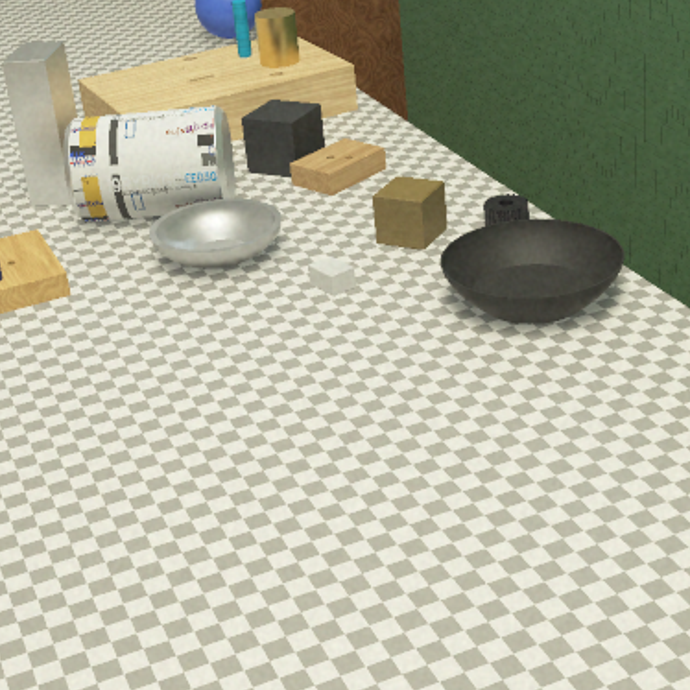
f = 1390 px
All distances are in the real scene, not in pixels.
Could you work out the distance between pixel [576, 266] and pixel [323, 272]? Approx. 15.6 cm.
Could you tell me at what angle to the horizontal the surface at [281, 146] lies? Approx. 90°.
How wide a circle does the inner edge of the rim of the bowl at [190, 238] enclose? Approx. 7.9 cm.
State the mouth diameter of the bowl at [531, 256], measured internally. Approx. 10.6 cm.
